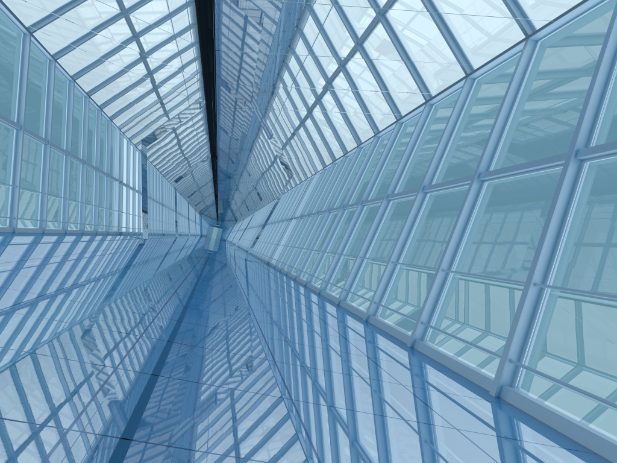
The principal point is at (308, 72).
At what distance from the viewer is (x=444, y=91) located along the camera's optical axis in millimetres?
10585

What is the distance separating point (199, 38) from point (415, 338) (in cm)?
511

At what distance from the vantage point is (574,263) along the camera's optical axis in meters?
38.0

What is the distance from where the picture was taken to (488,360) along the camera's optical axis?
31.5 m

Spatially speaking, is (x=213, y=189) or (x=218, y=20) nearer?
(x=218, y=20)

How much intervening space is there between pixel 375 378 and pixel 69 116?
14346 mm

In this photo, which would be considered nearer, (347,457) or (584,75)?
(347,457)

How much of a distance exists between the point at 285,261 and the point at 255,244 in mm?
4745

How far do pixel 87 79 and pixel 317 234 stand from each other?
8435 millimetres

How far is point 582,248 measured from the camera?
38.8 meters

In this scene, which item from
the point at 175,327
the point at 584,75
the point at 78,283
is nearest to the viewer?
the point at 175,327

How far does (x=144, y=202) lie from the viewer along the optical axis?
79.2ft

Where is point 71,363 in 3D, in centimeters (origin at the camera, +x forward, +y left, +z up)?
(277, 129, -158)

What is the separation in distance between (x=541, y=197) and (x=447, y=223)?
12197 millimetres

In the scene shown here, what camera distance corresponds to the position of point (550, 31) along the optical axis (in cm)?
736

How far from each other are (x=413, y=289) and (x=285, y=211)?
26.7 ft

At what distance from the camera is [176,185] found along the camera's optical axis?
43955 mm

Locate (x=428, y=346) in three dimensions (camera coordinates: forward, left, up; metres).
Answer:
(5.77, -1.36, -3.10)

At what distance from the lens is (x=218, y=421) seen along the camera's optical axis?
7.74 feet

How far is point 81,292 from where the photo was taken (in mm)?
5112

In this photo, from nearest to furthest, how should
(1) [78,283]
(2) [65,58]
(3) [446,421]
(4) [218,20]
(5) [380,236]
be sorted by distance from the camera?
1. (3) [446,421]
2. (1) [78,283]
3. (4) [218,20]
4. (2) [65,58]
5. (5) [380,236]

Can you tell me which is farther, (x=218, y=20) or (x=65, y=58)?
(x=65, y=58)

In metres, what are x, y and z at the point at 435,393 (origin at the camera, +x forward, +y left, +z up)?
(3.89, -0.97, -2.44)
